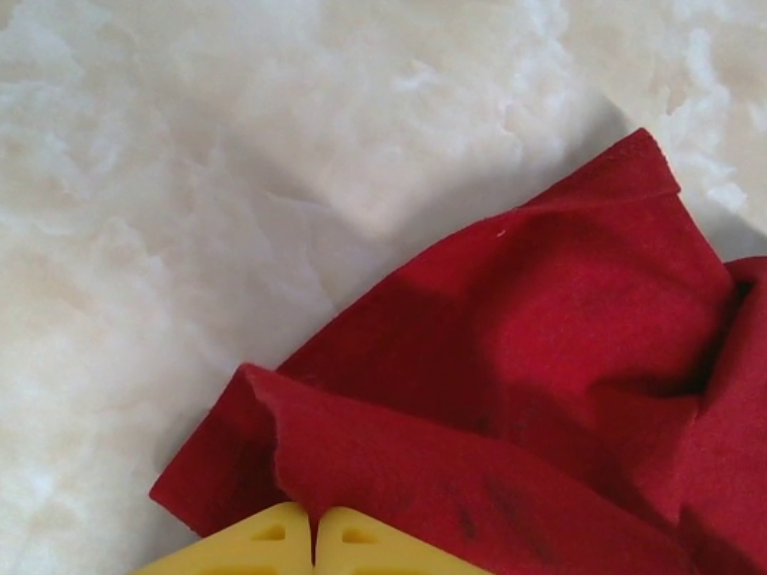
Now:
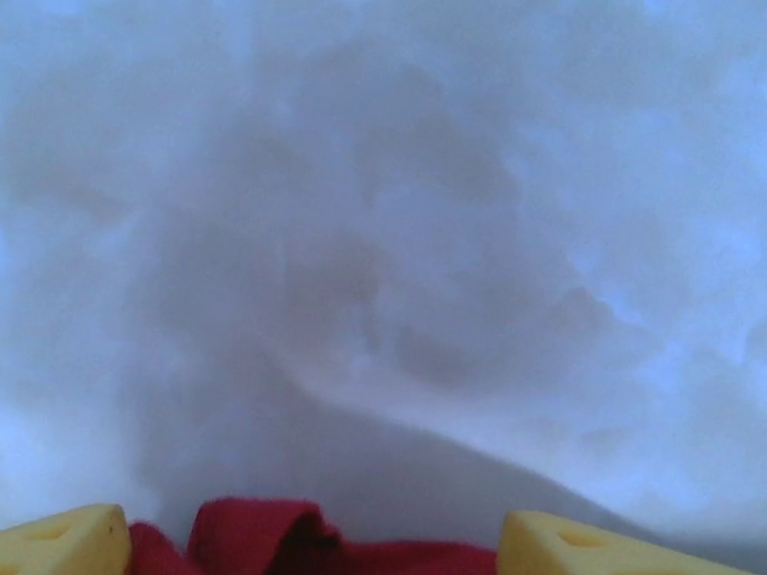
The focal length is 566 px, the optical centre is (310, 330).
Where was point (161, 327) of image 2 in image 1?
out of view
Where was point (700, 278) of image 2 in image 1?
out of view
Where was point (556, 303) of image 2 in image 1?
out of view
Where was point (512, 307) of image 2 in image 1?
out of view
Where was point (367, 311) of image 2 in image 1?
out of view
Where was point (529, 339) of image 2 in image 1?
out of view
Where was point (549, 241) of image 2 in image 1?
out of view
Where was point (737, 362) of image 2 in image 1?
out of view
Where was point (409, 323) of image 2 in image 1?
out of view
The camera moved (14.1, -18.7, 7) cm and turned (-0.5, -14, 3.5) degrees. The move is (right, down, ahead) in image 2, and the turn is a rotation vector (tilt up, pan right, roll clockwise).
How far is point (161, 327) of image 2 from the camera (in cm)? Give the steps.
Match in image 1: out of view, so can't triangulate
Estimated depth ≈ 11.6 cm
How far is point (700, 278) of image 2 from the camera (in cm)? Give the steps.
Match in image 1: out of view, so can't triangulate
Estimated depth ≈ 11.9 cm
